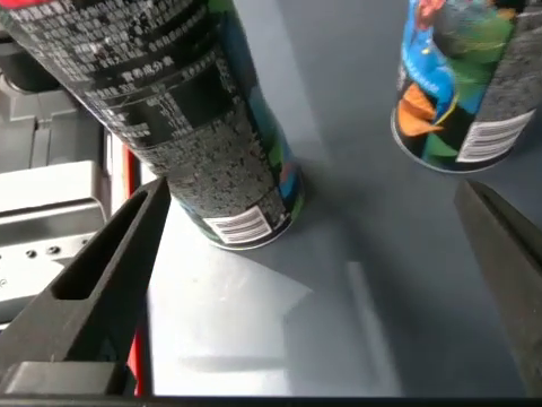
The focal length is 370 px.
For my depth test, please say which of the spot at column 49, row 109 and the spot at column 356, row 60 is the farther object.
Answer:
The spot at column 49, row 109 is deeper.
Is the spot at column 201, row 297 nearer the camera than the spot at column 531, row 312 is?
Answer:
no
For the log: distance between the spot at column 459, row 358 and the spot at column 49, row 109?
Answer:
Somewhere around 509 mm.
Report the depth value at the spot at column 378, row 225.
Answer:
About 193 mm from the camera.
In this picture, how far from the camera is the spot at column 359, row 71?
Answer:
I'd say 243 mm.
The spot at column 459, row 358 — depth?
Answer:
160 mm or so.
